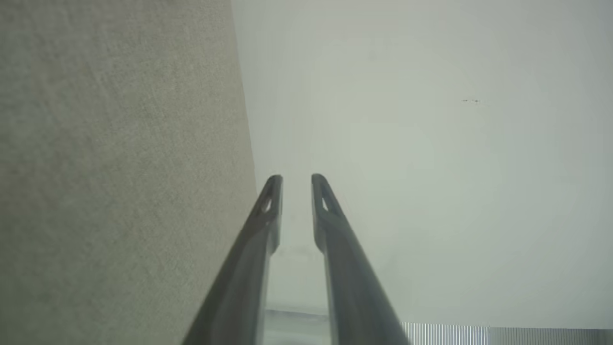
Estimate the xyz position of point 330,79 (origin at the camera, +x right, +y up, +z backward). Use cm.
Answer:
(6.0, 20.4, -55.5)

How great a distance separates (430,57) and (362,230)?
1.909 ft

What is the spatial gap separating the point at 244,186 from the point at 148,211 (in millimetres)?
192

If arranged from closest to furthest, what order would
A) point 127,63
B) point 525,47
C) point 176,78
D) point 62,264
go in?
point 62,264
point 127,63
point 176,78
point 525,47

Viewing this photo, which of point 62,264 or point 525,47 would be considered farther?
point 525,47

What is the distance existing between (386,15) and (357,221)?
61.2 centimetres

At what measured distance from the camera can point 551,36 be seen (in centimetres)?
46.8

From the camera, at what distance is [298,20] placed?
1.611ft

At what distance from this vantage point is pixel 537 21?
0.457 m

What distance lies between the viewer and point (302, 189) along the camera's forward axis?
752 millimetres

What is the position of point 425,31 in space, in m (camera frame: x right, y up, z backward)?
(0.255, 0.286, -0.487)

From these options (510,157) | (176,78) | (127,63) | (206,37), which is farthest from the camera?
(510,157)

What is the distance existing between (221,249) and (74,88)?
221mm

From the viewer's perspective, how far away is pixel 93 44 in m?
0.117

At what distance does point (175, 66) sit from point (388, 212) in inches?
29.53

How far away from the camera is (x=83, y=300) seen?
0.124 metres

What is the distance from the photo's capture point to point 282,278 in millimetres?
1062

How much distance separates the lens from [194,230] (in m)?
0.223

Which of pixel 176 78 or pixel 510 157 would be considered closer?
pixel 176 78

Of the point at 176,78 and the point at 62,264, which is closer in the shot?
the point at 62,264

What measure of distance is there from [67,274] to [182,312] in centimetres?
12.9

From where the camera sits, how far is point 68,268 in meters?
0.115

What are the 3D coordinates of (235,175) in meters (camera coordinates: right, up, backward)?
(-0.093, -0.014, -0.317)
